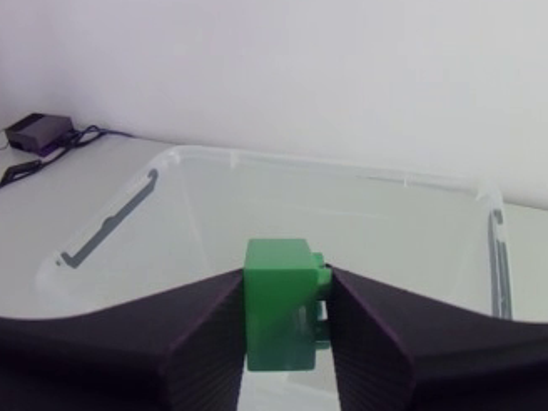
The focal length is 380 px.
Q1. please estimate depth for the container at (124, 213)
I need it in centimeters. Roughly is fine. Number only.
A1. 29

Q2. Where along the depth axis is the green duplo brick at (281, 304), counting from the camera? I need it in centimeters. Roughly is fine. Number only.
A2. 9

Q3. Could you estimate how far pixel (65, 69) is from the camera? I need it in centimeters. Roughly is fine. Number only.
A3. 83

Q4. Identify whichever of pixel (370, 194) and pixel (261, 117) lies farther from the camera.
A4. pixel (261, 117)

